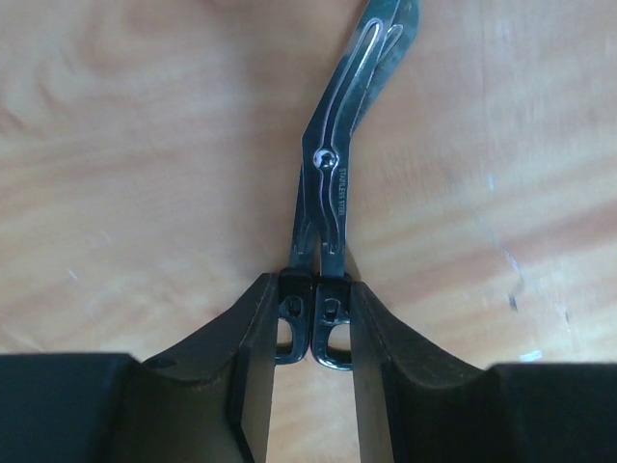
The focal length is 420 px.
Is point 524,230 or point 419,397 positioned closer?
point 419,397

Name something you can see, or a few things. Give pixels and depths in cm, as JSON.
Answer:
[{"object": "bandage scissors", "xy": [331, 183], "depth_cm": 12.3}]

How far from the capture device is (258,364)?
8.7 centimetres

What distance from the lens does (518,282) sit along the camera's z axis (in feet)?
0.468

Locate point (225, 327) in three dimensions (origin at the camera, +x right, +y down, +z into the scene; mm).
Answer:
(-19, 22, 97)

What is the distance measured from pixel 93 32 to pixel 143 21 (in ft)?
0.046

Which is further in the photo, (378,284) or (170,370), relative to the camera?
(378,284)

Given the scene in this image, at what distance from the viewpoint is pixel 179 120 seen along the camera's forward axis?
4.71 inches

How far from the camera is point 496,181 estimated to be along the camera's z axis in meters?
0.123

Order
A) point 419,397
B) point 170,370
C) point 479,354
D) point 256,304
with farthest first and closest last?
point 479,354 → point 256,304 → point 170,370 → point 419,397

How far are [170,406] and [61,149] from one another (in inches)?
4.36

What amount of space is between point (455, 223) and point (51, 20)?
126 millimetres

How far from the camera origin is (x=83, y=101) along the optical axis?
118 millimetres

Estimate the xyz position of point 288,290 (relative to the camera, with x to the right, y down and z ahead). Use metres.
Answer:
(-0.007, 0.021, 0.145)

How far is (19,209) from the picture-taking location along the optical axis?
0.461 ft

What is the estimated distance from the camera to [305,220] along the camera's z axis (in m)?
0.132

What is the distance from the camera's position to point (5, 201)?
139mm

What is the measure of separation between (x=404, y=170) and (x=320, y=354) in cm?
7.7
